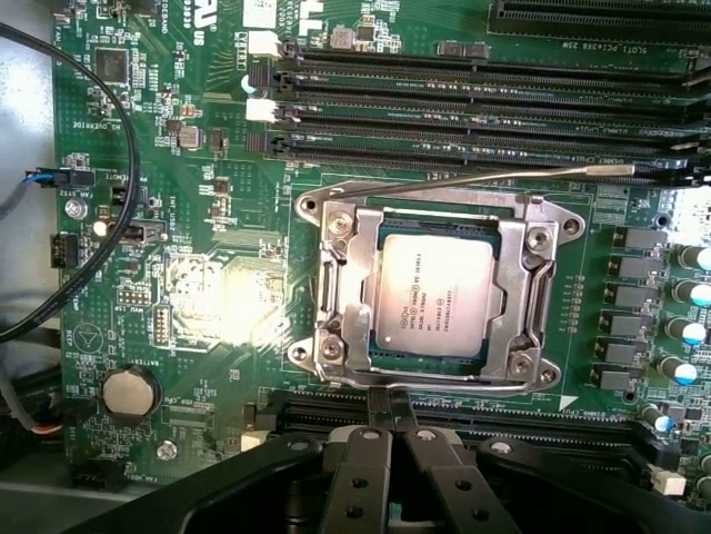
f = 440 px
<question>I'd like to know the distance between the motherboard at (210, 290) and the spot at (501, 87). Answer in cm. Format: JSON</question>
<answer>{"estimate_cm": 12.7}</answer>
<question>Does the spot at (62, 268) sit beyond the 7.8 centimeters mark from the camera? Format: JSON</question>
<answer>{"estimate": true}</answer>
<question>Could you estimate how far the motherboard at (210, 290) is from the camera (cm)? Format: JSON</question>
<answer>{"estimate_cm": 16.6}</answer>
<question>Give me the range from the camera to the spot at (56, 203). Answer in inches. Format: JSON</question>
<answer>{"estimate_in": 6.4}</answer>
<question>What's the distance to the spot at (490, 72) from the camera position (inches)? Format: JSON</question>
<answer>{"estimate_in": 5.8}</answer>
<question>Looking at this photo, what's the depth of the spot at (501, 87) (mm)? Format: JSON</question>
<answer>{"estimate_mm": 147}</answer>
